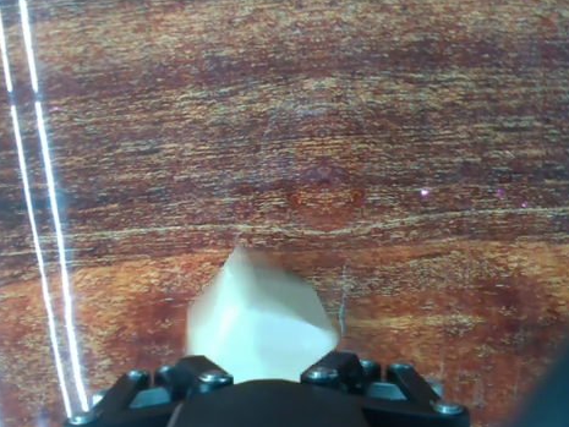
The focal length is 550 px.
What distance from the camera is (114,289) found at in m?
0.36

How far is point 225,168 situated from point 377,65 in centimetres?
10.9

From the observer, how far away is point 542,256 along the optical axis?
343 millimetres

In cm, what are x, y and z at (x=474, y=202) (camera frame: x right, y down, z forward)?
(11.5, -0.7, 33.7)

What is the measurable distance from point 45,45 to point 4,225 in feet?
0.38

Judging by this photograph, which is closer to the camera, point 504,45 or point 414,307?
point 504,45

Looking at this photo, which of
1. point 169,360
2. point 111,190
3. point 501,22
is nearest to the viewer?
point 501,22

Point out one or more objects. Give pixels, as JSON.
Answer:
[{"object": "block", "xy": [260, 322]}]

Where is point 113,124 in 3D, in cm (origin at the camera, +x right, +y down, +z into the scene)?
(-10.4, -5.4, 33.4)

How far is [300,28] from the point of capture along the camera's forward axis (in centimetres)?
31.9

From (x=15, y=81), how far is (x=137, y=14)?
0.09 m

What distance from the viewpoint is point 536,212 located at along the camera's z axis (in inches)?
13.26

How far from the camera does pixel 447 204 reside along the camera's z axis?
0.34m

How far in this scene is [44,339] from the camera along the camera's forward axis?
1.203 ft

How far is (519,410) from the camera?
365 millimetres

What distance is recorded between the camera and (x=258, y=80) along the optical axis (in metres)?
0.33

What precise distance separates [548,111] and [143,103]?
0.781 ft

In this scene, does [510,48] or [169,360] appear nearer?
[510,48]
